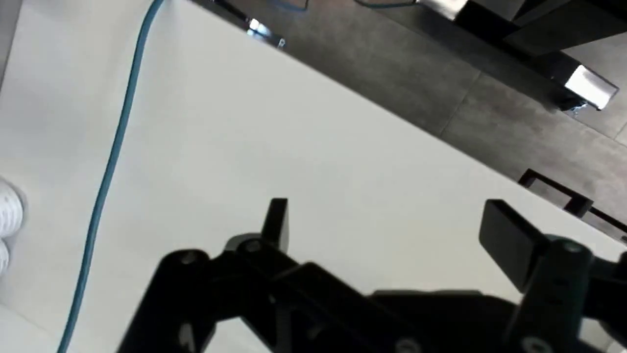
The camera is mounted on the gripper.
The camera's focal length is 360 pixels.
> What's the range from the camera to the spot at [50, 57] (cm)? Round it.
50 centimeters
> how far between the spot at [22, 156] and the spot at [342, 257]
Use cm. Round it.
50 centimeters
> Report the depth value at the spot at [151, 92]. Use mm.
478 millimeters
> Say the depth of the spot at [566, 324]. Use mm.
76 millimeters
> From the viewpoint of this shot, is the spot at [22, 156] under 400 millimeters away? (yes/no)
No
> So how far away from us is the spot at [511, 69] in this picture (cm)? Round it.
119 centimeters
